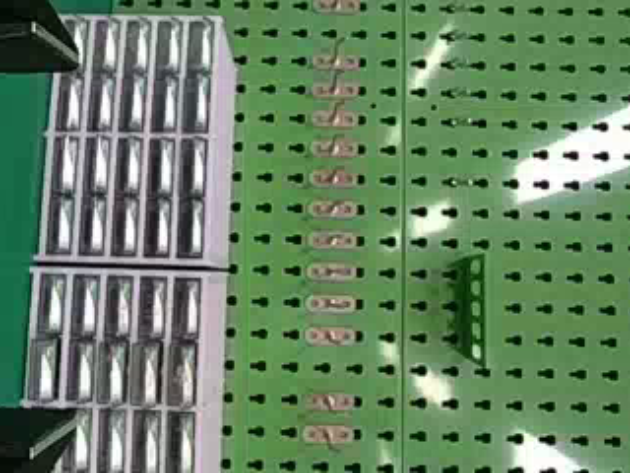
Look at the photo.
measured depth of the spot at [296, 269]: 27.1 inches
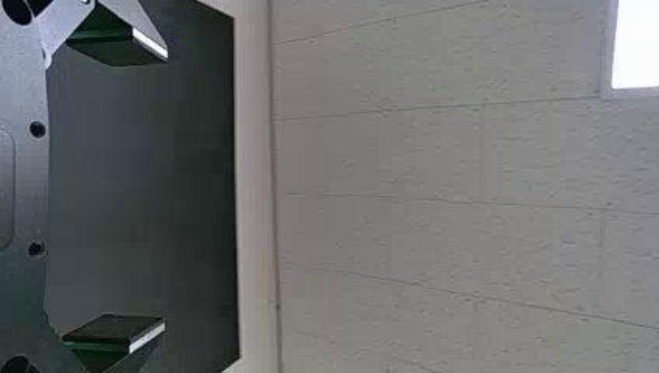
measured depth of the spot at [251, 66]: 48.8 inches
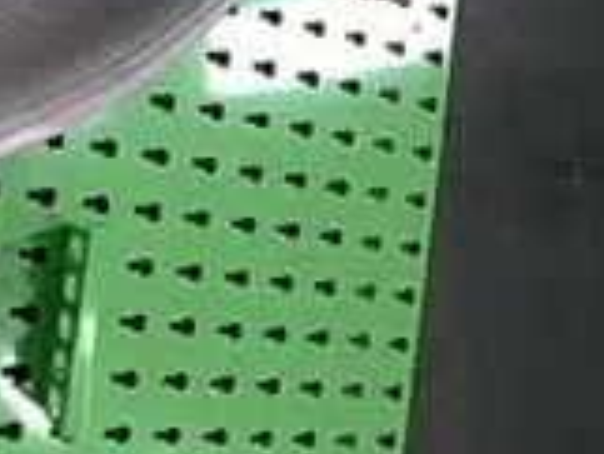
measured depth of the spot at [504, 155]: 40.8 inches
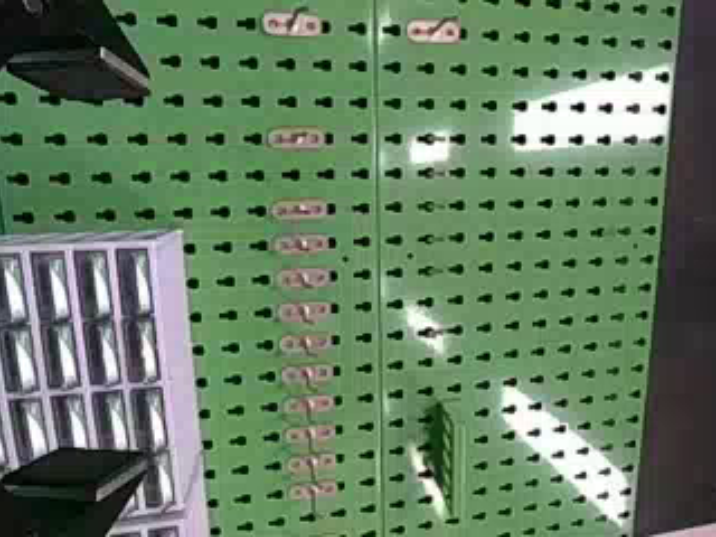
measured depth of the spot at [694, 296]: 35.8 inches
